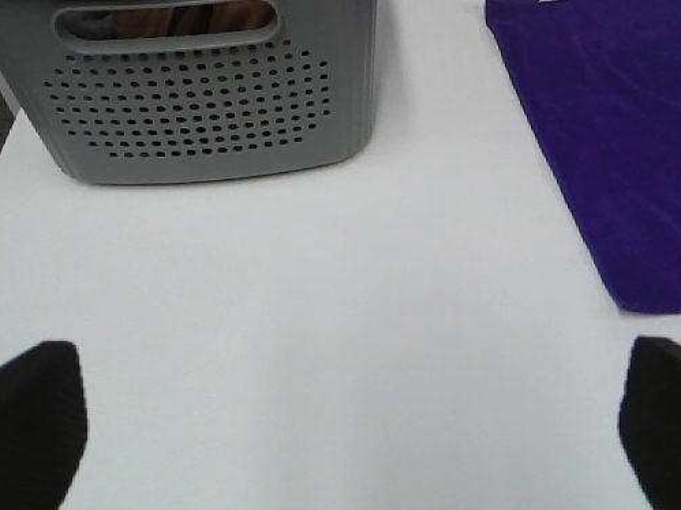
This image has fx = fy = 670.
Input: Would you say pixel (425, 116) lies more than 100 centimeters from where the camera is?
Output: Nope.
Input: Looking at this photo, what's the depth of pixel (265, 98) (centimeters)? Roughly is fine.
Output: 42
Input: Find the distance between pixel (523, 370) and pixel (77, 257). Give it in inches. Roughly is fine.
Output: 11
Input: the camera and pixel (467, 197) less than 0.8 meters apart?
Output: Yep.
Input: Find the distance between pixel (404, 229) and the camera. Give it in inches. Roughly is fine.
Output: 18
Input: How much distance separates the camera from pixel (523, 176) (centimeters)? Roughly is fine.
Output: 47
